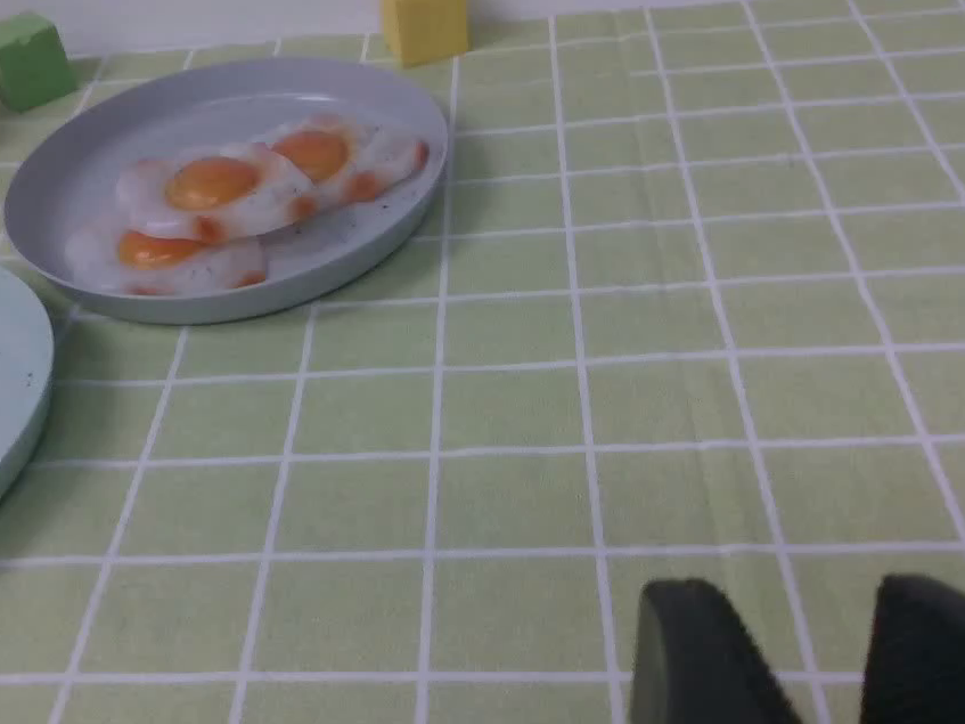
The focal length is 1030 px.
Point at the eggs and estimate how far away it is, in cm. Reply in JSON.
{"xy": [209, 188], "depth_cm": 41.1}
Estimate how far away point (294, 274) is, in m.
0.373
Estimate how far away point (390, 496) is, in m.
0.311
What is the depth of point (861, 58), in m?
0.459
